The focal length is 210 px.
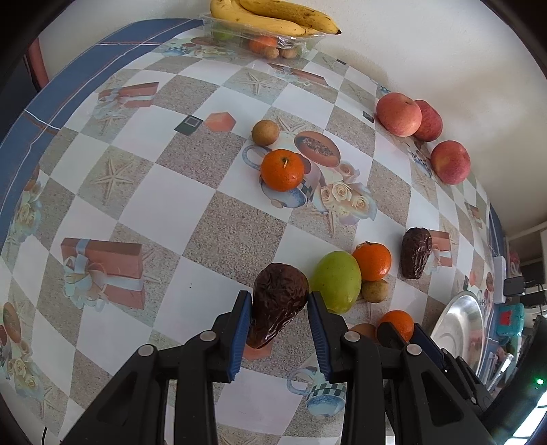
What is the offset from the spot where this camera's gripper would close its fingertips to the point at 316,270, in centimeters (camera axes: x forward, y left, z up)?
(2.5, -3.0, 1.3)

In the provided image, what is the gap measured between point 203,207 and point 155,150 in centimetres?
8.1

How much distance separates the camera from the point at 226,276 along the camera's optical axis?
0.16m

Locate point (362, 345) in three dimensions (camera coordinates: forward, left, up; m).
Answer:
(0.069, -0.033, -0.040)

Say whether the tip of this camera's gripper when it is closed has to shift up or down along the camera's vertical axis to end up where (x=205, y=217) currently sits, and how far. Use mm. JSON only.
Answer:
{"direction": "up", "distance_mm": 54}

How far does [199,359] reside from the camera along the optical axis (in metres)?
0.06

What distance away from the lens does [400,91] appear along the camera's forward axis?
30.3cm

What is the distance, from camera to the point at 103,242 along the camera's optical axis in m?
0.13

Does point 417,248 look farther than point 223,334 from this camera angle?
Yes

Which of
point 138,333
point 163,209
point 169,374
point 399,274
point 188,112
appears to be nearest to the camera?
point 169,374

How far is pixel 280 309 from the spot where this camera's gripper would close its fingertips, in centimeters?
1.5

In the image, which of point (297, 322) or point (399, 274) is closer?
point (297, 322)

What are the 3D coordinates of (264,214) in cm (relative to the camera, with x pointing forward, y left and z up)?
(17.8, 1.1, 2.3)

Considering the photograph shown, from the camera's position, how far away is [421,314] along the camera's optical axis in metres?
0.20

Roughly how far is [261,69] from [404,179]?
0.25 m

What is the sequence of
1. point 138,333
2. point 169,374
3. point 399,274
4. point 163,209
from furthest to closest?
point 399,274
point 163,209
point 138,333
point 169,374

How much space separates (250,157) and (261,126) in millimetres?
32

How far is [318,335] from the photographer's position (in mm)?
89

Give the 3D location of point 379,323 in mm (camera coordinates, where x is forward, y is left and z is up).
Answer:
(174, -99, -79)

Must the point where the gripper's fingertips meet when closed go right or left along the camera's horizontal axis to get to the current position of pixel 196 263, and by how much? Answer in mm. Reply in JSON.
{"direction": "left", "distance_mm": 62}

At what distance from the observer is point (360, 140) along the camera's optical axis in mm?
228

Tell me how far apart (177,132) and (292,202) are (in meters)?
0.13

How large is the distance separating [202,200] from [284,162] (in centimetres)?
7.4

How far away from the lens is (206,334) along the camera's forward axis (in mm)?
76

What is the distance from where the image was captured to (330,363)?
2.61 inches

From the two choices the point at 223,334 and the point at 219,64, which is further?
the point at 219,64

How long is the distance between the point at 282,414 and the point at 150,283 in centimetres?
15.7
